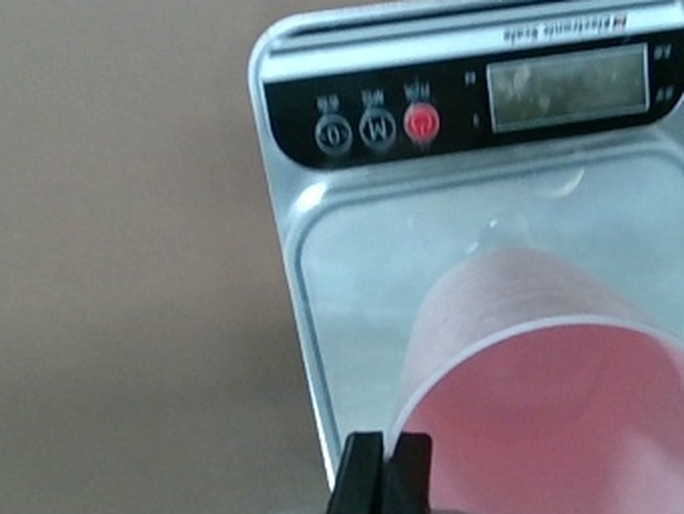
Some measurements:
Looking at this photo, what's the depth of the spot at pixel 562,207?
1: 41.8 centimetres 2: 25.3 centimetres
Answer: 2
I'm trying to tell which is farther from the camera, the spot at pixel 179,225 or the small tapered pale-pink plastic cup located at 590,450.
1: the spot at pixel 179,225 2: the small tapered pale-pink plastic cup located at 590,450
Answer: 1
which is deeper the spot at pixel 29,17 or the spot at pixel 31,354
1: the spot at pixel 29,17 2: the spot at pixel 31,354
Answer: 2
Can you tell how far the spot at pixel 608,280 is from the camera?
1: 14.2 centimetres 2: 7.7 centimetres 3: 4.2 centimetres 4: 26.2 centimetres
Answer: 4
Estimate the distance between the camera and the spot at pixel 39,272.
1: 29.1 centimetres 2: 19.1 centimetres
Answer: 1
